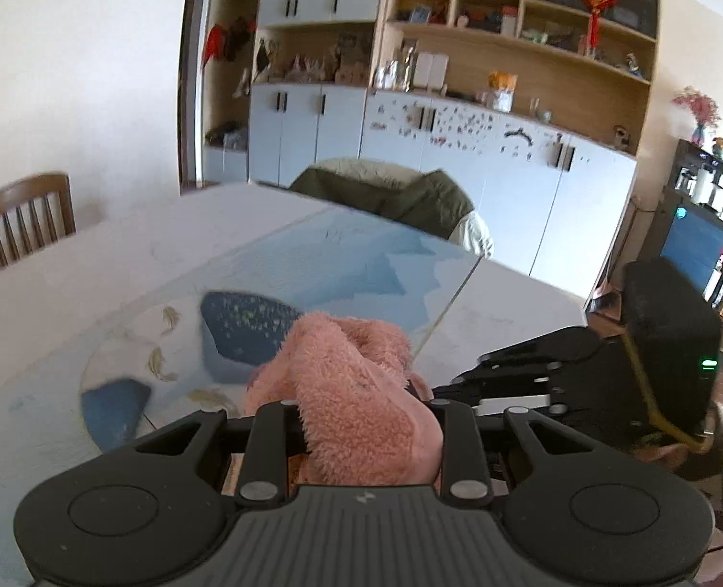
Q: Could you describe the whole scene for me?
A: A large table with a white and blue pattern fills the middle of an indoor room, and a black gripper holds a fluffy pink cloth in the foreground. Another black device reaches in from the right. Behind the table are white cabinets with dark handles and wooden shelves full of small items, and something dark green is draped near the table's far edge.
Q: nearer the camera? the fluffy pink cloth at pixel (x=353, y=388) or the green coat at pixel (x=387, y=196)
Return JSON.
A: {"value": "fluffy pink cloth"}
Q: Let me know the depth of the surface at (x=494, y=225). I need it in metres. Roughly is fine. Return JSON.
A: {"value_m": 1.9}
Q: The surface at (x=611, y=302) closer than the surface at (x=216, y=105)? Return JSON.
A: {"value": true}
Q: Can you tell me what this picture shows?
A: A black gripper is holding a fluffy pink cloth over a patterned table, with another black robotic device nearby.
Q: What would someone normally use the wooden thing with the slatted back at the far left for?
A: Sitting on
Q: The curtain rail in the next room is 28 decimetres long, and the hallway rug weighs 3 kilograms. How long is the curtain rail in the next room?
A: 28 decimetres
